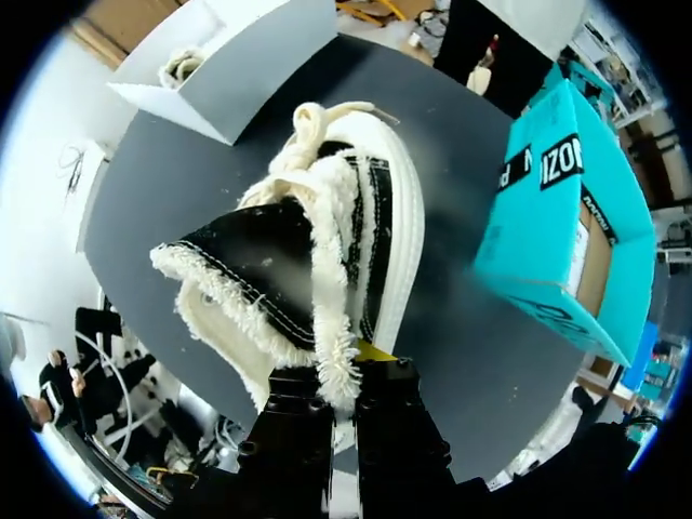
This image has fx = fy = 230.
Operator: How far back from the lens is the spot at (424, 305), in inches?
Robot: Around 10.4 inches.
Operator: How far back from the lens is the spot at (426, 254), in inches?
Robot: Around 10.5 inches.
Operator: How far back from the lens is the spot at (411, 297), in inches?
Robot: Around 10.5 inches.
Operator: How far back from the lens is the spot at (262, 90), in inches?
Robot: Around 9.8 inches.
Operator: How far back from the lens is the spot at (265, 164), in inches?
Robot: Around 10.8 inches.
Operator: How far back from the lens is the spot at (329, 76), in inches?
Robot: Around 10.8 inches.
